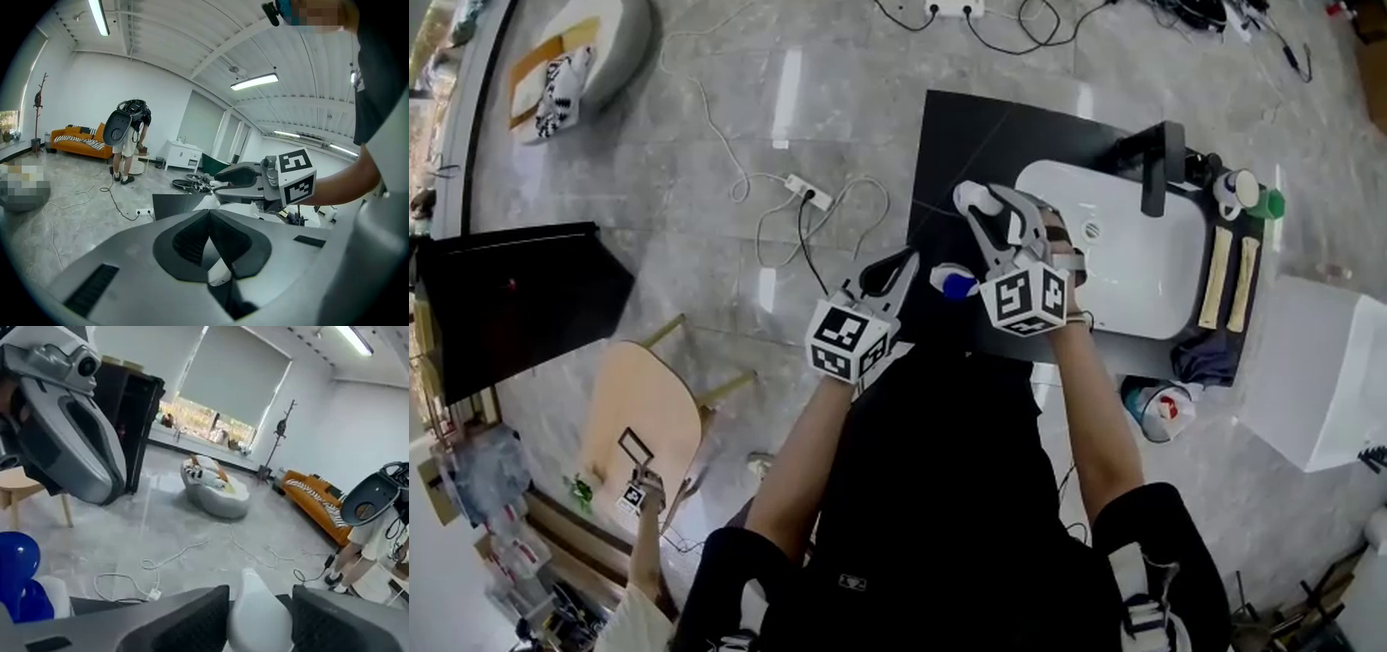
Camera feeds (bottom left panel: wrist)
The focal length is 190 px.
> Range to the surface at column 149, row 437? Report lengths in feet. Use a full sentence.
In this image, the depth of the surface at column 149, row 437 is roughly 11.1 feet.
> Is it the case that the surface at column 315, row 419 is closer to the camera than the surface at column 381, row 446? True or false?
False
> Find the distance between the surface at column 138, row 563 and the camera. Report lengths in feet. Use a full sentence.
In this image, the depth of the surface at column 138, row 563 is roughly 3.9 feet.
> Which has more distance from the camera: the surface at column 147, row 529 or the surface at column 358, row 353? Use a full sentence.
When the surface at column 358, row 353 and the surface at column 147, row 529 are compared by camera distance, the farther is the surface at column 358, row 353.
